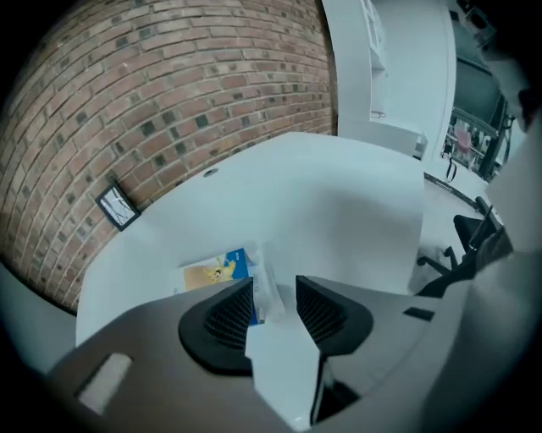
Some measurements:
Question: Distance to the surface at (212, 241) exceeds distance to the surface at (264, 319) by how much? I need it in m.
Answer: 0.092 m

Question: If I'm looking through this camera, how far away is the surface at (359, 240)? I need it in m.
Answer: 0.150 m

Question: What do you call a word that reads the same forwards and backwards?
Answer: A palindrome

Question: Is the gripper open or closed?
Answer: Open

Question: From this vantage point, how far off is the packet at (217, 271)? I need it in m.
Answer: 0.140 m

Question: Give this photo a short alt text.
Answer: Gripper over a white table by a brick wall

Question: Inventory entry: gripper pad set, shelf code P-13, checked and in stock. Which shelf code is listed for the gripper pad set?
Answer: P-13

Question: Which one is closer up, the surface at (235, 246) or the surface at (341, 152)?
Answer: the surface at (235, 246)

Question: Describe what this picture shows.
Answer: A wide-angle view past a gripper with black ribbed fingers shows a white table with a colourful packet on it, beside a brick wall, with a dark office chair to the right.

